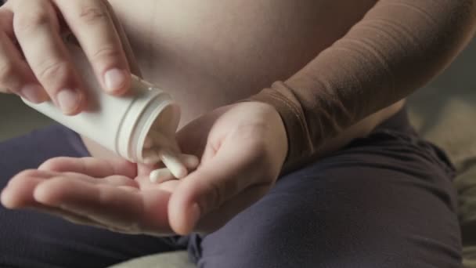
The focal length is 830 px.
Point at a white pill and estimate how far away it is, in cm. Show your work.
Location: (173, 164)
Edges: (160, 150), (185, 176)
Apparent span = √((185 - 160)² + (176 - 150)²) = 36 px
Physical span ≈ 1.9 cm
Distance = focal length × physical span / apparent span = 830 × 1.9 / 36 = 43.8 cm
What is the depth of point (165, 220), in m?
0.395
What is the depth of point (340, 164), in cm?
54.1
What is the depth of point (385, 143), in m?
0.580
